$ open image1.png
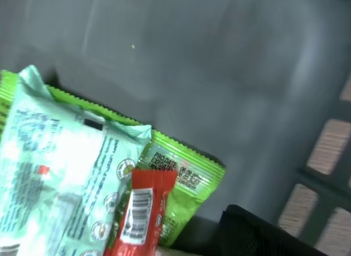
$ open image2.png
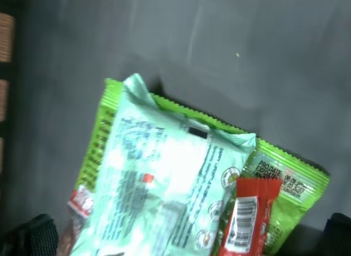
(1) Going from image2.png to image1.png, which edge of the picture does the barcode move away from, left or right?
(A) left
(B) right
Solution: B
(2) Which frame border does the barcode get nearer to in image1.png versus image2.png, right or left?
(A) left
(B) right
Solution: A
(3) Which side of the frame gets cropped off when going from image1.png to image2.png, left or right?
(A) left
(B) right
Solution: B
